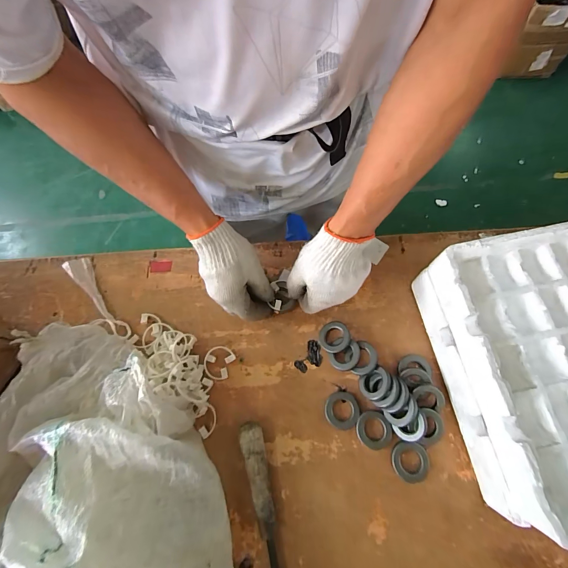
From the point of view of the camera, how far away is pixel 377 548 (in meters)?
0.387

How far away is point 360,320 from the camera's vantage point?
0.462m

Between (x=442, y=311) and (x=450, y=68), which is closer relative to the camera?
(x=450, y=68)

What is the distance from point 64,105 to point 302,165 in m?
0.246

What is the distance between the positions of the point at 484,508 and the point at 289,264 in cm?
39.0

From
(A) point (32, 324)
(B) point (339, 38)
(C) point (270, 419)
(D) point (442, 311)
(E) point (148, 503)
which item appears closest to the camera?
(B) point (339, 38)

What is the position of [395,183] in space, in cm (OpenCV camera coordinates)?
(11.2, -10.2, 29.3)

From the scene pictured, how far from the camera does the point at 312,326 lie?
462mm

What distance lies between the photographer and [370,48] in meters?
0.275

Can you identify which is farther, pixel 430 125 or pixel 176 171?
pixel 176 171

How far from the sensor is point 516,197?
1.341 metres

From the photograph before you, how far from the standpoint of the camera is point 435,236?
0.492 metres

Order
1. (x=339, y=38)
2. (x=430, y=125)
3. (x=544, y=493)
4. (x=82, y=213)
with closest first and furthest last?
(x=339, y=38) < (x=430, y=125) < (x=544, y=493) < (x=82, y=213)

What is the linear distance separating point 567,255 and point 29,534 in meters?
0.650

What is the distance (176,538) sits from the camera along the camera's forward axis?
0.351 metres

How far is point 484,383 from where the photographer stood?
33.5cm

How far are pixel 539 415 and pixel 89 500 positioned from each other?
45.9 cm

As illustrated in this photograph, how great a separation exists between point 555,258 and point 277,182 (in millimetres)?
362

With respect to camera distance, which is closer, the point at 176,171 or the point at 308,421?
the point at 176,171

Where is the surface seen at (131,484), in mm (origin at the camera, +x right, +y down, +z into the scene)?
(-156, 203, 352)

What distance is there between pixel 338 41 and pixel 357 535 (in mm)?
507

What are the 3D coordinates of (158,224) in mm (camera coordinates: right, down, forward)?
(-531, -266, 1339)

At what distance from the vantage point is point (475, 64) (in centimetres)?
21.0
